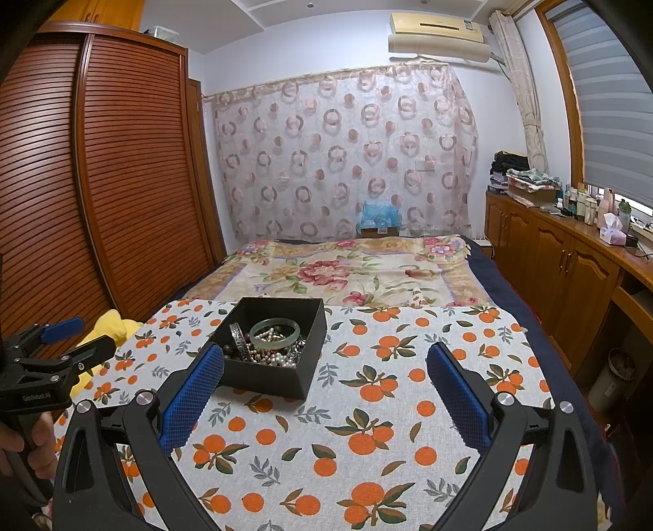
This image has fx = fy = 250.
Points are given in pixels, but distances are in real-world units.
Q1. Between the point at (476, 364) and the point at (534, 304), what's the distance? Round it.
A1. Roughly 1.46 meters in a straight line.

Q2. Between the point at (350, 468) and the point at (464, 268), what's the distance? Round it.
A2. Roughly 1.13 meters in a straight line.

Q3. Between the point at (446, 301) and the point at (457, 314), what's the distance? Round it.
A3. Roughly 0.57 meters in a straight line.

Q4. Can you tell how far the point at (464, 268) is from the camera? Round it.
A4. That's 1.08 meters.

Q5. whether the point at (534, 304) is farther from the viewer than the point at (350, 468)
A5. yep

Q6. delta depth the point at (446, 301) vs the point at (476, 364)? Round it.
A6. Looks like 0.60 meters.

